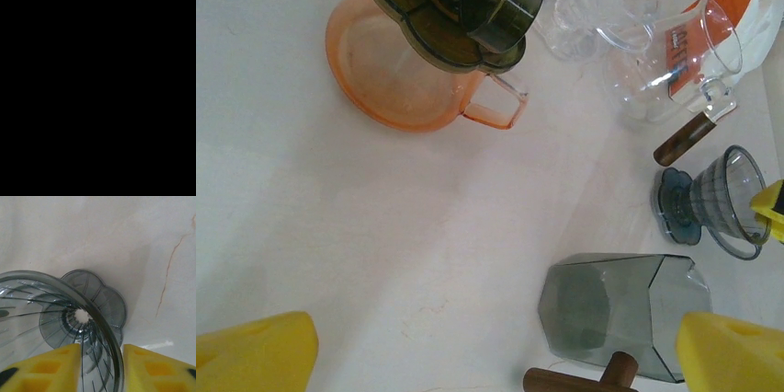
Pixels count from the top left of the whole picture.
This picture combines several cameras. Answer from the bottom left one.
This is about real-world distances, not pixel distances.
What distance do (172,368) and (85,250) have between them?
0.123 m

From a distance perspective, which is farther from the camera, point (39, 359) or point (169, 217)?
point (169, 217)

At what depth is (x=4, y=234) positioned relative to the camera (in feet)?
0.569

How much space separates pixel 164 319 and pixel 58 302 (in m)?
0.099

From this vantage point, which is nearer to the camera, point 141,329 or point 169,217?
point 169,217

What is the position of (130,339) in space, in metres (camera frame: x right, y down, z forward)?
(0.033, 0.046, 0.161)

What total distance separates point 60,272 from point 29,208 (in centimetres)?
7.1

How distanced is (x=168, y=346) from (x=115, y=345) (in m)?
0.097

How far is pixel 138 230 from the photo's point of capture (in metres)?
0.138

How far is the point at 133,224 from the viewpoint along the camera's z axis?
0.452 feet

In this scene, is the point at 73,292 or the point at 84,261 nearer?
the point at 73,292

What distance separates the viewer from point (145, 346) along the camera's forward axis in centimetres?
15.8

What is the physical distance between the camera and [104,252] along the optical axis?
150 mm

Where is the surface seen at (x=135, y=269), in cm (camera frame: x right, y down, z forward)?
(3.4, -2.2, 14.5)

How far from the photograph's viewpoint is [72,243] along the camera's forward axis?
6.13 inches

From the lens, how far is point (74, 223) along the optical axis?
0.495ft

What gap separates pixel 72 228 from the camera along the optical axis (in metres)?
0.152

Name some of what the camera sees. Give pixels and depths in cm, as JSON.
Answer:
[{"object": "dripper", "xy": [18, 318], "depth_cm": 12.9}]
